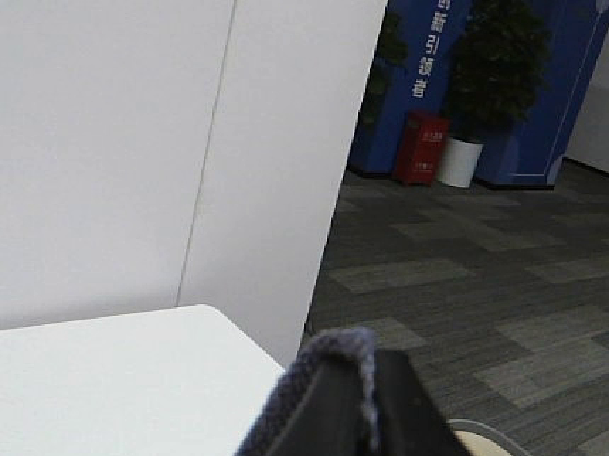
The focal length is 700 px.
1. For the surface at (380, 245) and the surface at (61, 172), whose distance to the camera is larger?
The surface at (380, 245).
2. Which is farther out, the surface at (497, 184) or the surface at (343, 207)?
The surface at (497, 184).
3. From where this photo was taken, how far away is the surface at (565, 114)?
Roughly 6.34 metres.
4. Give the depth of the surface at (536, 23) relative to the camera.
Roughly 5.46 metres.
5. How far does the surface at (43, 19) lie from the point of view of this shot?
Roughly 1.06 metres.
